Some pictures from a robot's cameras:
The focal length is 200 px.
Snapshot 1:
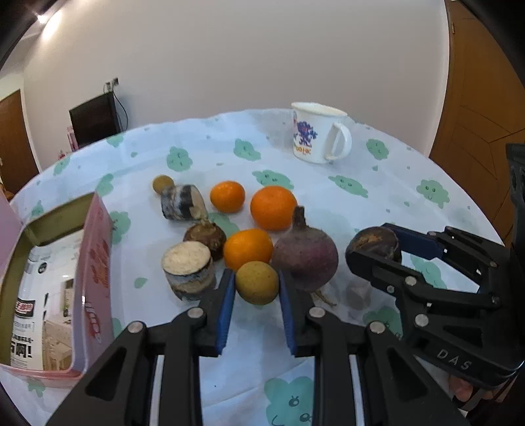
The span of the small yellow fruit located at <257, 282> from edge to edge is 0.9 inches.
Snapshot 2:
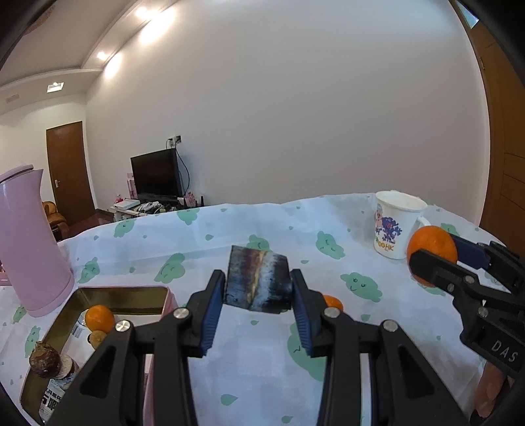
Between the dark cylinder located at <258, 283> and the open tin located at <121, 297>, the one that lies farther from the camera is the open tin.
